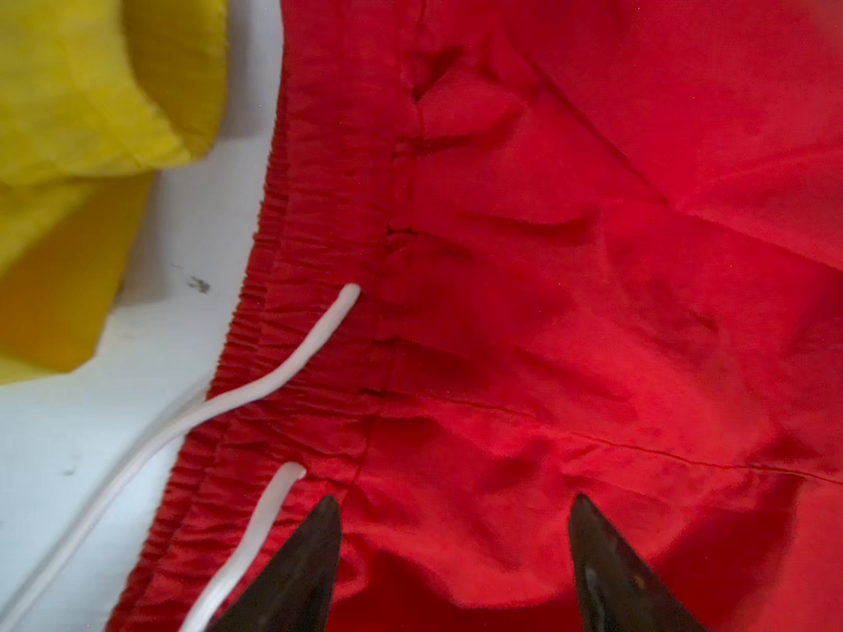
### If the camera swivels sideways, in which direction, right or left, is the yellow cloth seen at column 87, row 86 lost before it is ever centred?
Right

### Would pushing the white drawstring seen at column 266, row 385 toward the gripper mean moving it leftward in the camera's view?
No

